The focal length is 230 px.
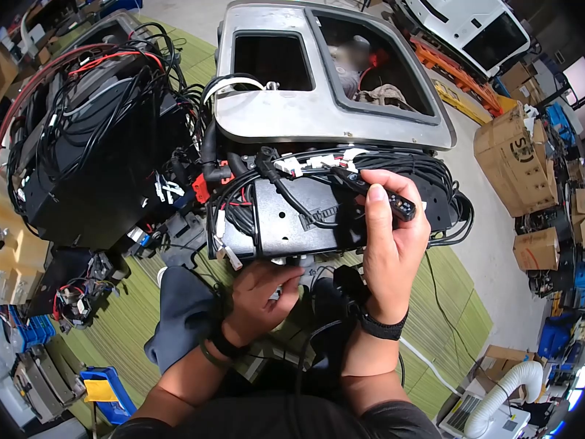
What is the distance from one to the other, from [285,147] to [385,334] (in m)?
0.248

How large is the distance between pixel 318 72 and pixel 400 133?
145 mm

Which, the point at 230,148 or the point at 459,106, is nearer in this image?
the point at 230,148

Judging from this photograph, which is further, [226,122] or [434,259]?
[434,259]

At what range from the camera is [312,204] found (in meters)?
0.227

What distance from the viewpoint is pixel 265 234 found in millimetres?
214

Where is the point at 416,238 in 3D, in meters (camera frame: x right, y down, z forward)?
(0.097, 0.015, 0.157)

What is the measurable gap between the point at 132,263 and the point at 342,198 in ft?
2.812

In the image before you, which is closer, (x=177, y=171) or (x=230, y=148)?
(x=230, y=148)

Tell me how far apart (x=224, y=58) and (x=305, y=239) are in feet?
0.873

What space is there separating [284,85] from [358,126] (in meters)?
0.209

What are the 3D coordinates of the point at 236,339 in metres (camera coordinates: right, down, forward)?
(-0.072, 0.155, 0.255)

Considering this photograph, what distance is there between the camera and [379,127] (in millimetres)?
272

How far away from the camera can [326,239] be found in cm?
22.5

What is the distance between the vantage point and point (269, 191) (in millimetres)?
221

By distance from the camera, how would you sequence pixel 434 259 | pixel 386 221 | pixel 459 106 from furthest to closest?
1. pixel 459 106
2. pixel 434 259
3. pixel 386 221

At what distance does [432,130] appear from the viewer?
300 mm

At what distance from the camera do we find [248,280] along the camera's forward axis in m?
0.239

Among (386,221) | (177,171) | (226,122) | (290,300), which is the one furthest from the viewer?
(177,171)

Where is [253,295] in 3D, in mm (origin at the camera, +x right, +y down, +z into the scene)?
(-41, 81, 227)

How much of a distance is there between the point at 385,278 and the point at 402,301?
0.047 m

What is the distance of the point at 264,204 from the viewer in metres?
0.218

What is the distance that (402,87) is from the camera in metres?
0.380
